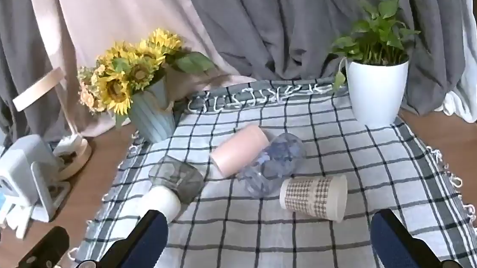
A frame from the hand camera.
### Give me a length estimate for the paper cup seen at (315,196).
Somewhere around 0.101 m.

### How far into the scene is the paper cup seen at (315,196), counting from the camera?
About 0.365 m from the camera.

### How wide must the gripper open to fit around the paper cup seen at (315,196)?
Looks like 0.059 m.

